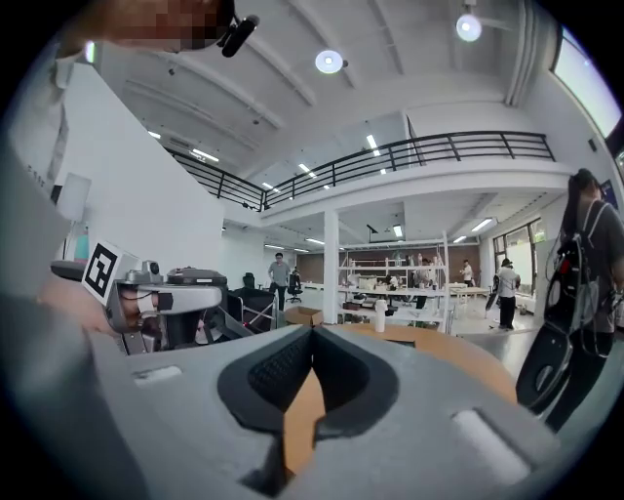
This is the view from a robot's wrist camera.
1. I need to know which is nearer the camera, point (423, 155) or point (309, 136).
point (423, 155)
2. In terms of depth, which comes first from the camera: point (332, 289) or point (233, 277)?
point (332, 289)
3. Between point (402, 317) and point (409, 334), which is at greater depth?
point (402, 317)
